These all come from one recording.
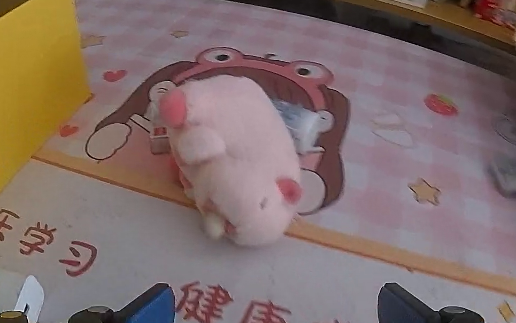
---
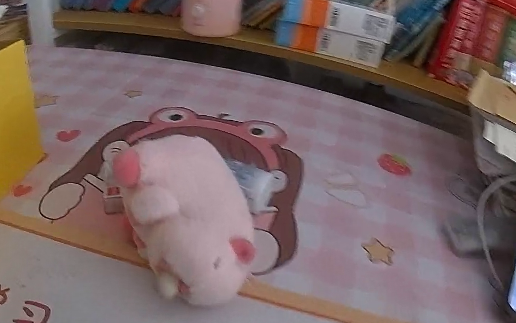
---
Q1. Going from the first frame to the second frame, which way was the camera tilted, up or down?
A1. Up

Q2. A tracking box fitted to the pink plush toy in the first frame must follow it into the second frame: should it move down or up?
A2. Down

